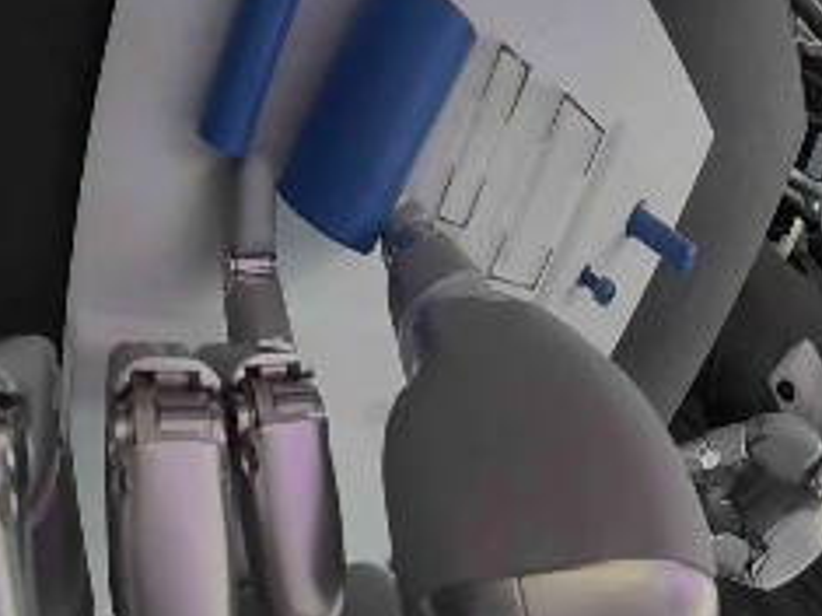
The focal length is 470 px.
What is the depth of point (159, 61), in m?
0.110
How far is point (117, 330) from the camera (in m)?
0.134
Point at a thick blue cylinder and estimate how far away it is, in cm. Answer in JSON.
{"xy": [407, 43], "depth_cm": 11.0}
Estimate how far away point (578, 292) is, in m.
0.260
